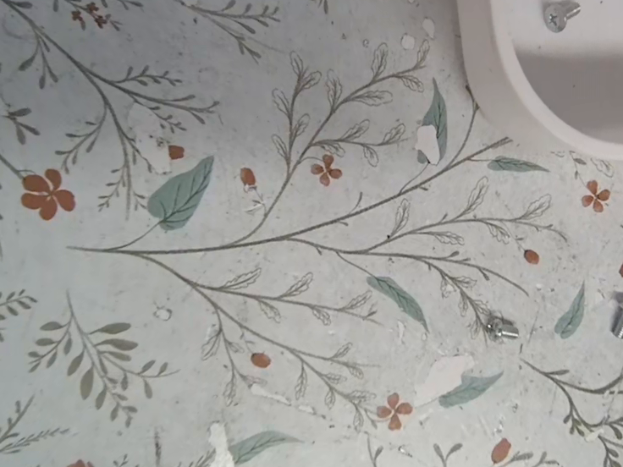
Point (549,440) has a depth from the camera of 25.3 cm.
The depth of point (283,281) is 24.7 cm.
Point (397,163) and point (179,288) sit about 10.3 cm from each other.
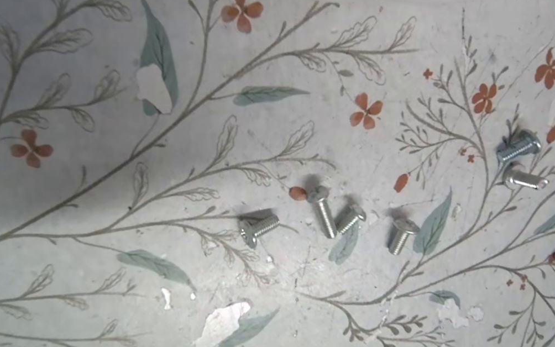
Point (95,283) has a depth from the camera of 14.2 cm.
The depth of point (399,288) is 18.3 cm.
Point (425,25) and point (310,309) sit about 12.3 cm from each other.
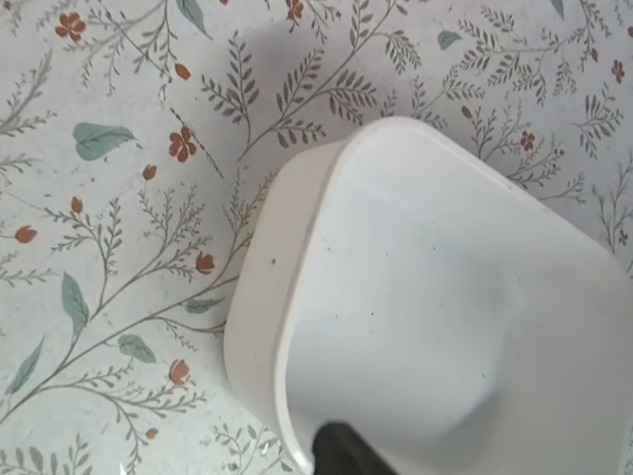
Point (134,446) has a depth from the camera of 24.9 cm.
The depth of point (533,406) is 42.4 cm.
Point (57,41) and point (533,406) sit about 37.2 cm from each other.
